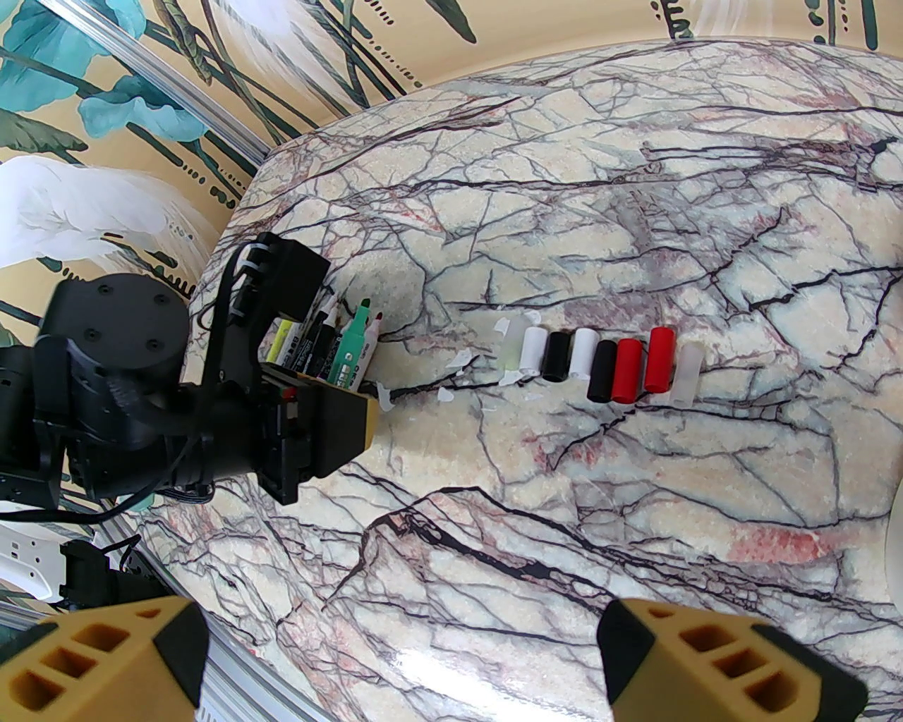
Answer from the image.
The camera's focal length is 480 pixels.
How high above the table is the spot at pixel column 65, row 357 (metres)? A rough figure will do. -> 0.25 m
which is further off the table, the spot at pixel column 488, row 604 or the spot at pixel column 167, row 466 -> the spot at pixel column 167, row 466
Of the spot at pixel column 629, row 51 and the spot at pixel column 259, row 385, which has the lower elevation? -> the spot at pixel column 629, row 51
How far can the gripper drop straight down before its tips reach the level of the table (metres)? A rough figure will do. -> 0.19 m
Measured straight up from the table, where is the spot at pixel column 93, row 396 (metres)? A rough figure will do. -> 0.23 m
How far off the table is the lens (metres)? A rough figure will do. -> 0.28 m
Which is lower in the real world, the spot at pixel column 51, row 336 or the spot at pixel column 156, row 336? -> the spot at pixel column 156, row 336
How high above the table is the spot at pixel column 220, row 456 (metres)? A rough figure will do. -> 0.15 m
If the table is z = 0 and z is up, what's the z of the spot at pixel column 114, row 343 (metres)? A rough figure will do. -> 0.23 m
